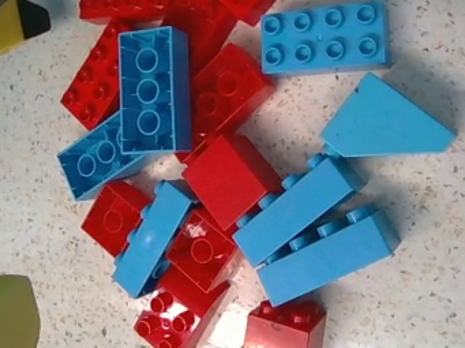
Prompt: To approach the light blue lego at column 360, row 239 from its side facing toward the gripper, should you come in from the right or left, in the camera's view?
A: right B: left
Response: B

Prompt: Is the light blue lego at column 360, row 239 inside a full-height crop that spans from the image's right edge to the gripper?
A: no B: yes
Response: B

Prompt: Would tapping the small light blue plastic brick at column 341, row 36 from the right move it closer to the middle of the image?
A: yes B: no
Response: A

Prompt: To tow the small light blue plastic brick at column 341, row 36 toward the nearer side edge of the picture, do you pull it left?
A: no B: yes
Response: A

